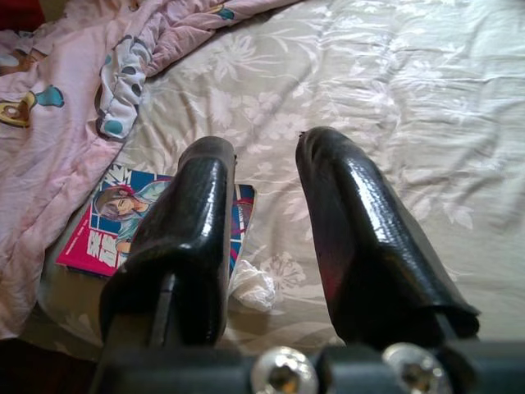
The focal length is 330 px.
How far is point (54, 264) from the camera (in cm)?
39.6
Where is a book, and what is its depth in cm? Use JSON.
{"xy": [116, 222], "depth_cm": 41.5}
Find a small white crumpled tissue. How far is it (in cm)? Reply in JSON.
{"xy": [250, 286], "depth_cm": 36.0}
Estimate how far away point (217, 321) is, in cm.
8.0
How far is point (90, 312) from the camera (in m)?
0.387
